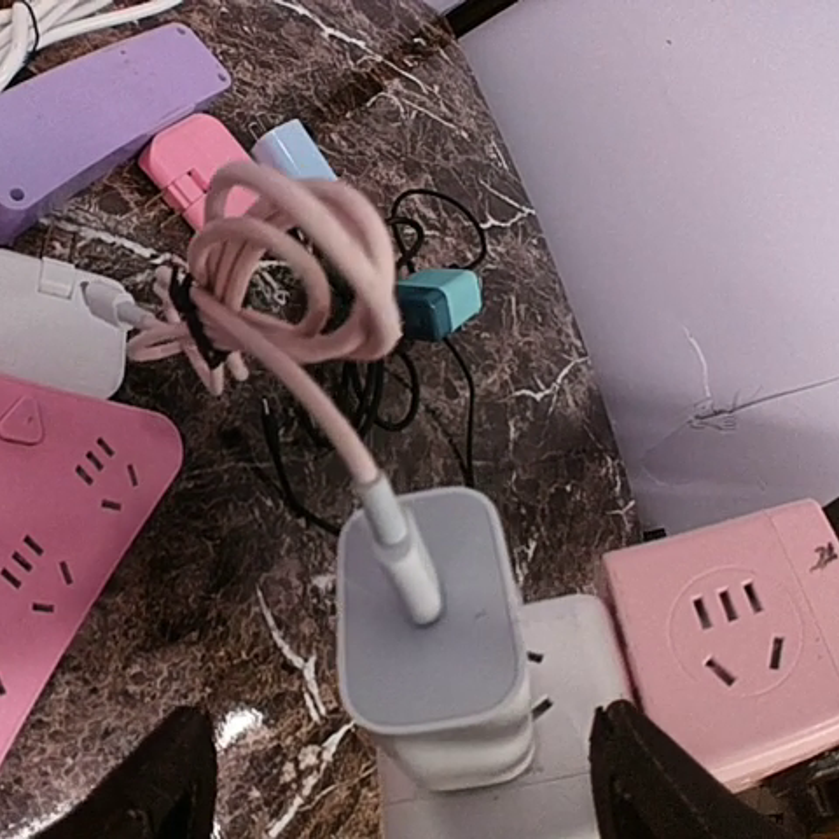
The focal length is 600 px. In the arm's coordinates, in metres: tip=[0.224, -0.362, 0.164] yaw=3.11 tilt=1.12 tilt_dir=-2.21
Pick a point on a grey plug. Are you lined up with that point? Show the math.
Grey plug: at (430, 631)
Where the gripper would land if lowered vertically: (411, 740)
Error right in the picture: about -0.013 m (measured parallel to the ground, though from here the point appears right of the landing spot)
Error up in the picture: about 0.018 m
Picture right, in the arm's axes = (cos(yaw), sin(yaw)) = (cos(3.11), sin(3.11)) = (-1.000, 0.032)
Picture up, in the arm's axes = (-sin(yaw), cos(yaw)) = (-0.032, -1.000)
Move = error right * picture right + error up * picture up = -0.013 * (-1.000, 0.032) + 0.018 * (-0.032, -1.000) = (0.012, -0.018) m
Target = tip + move = (0.224, -0.362) + (0.012, -0.018) = (0.236, -0.380) m
Distance to move = sqrt(0.012^2 + (-0.018)^2) = 0.022 m
Lined up (within 0.02 m)? 0.022 >= 0.02, so no
